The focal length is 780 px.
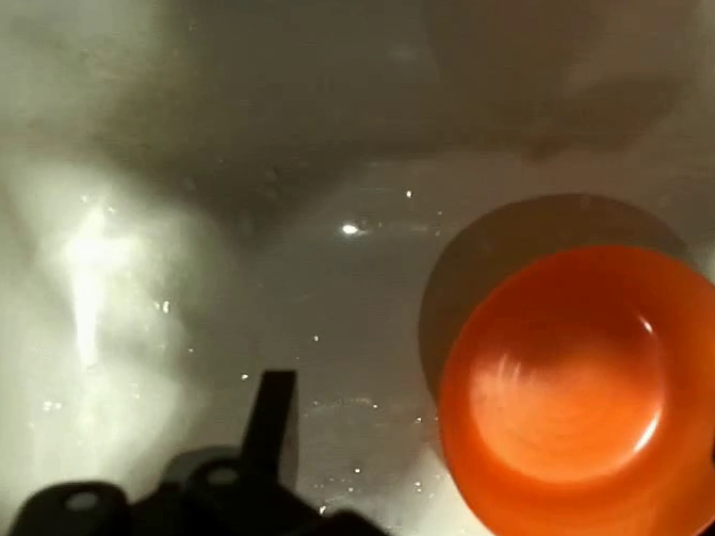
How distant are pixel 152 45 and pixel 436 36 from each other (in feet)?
0.36

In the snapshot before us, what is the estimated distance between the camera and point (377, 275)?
1.047ft

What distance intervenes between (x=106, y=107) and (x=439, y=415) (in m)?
0.18

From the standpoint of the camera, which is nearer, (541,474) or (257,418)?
(257,418)

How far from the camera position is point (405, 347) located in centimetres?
32.0

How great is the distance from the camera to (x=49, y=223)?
0.31m

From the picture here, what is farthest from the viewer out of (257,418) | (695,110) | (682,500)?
(695,110)

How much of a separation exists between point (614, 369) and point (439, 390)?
0.07m

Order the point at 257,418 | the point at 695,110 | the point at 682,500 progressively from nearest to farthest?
1. the point at 257,418
2. the point at 682,500
3. the point at 695,110

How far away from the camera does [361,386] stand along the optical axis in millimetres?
321

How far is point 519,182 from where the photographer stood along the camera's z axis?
1.042 feet

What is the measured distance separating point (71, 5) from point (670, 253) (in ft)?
0.83

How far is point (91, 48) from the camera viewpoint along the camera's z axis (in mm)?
308

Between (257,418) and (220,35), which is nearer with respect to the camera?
(257,418)

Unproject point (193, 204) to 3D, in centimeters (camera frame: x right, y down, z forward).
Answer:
(-6.6, -2.6, 31.8)

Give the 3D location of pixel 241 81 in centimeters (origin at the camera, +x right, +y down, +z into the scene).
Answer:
(-4.6, -7.4, 31.6)

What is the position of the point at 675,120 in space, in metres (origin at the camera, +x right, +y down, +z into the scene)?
(0.126, -0.058, 0.316)

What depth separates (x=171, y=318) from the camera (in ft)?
1.05

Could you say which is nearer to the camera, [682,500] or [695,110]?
[682,500]

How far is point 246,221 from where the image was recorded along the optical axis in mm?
319

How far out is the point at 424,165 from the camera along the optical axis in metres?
0.32

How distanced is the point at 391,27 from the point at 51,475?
8.98 inches

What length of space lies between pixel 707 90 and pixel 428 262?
5.08 inches
